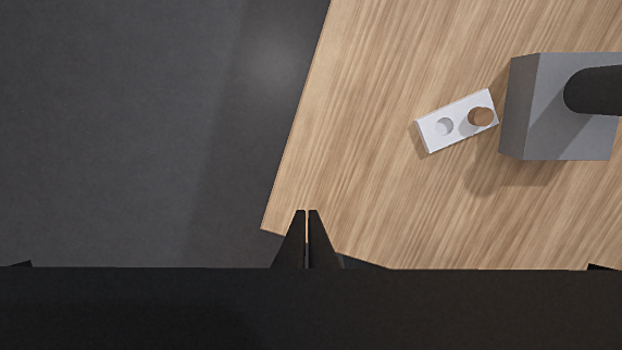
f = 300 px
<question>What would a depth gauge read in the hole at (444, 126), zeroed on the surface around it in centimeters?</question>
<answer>0.5 cm</answer>
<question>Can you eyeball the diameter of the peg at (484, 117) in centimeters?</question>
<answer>1.6 cm</answer>
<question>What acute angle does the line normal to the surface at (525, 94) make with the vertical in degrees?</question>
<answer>90 degrees</answer>
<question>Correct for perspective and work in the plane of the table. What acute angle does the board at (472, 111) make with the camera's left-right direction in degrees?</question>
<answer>25 degrees</answer>
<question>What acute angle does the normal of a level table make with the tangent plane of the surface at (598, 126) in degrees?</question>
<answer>90 degrees</answer>
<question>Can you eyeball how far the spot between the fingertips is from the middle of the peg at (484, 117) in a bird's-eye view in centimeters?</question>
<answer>14.2 cm</answer>
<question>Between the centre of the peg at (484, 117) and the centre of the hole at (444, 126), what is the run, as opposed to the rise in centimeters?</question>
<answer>2.7 cm</answer>
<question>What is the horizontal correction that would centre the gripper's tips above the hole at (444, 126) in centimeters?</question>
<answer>11.5 cm</answer>
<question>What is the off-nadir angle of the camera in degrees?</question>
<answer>15 degrees</answer>
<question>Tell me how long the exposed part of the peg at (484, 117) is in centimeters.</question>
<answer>1.1 cm</answer>
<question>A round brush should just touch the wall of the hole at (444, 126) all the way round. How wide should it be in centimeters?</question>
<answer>1.6 cm</answer>
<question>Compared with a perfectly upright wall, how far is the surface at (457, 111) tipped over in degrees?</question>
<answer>89 degrees</answer>
